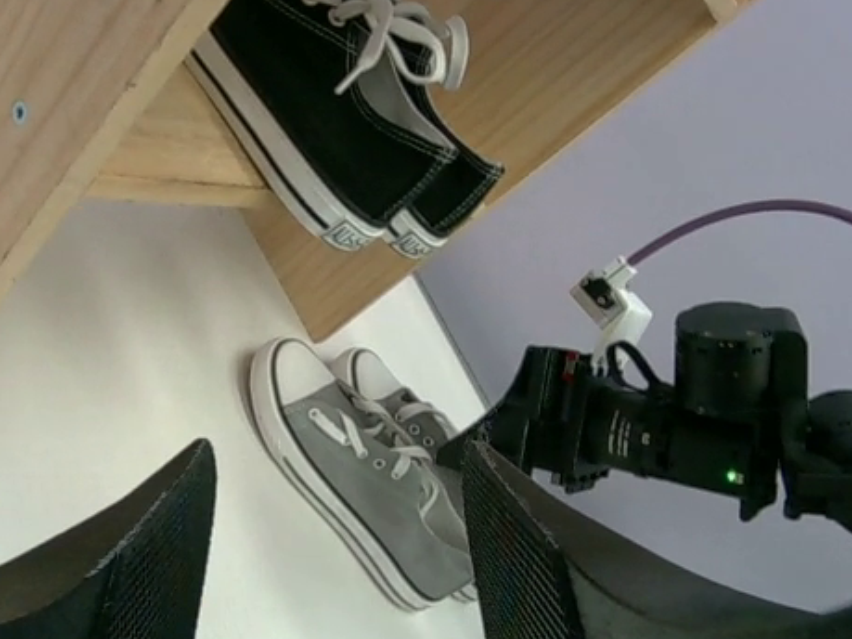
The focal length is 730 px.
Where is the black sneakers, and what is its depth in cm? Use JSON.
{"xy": [316, 95], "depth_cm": 34.6}
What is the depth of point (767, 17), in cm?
74.5
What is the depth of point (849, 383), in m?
0.739
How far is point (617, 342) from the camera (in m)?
0.505
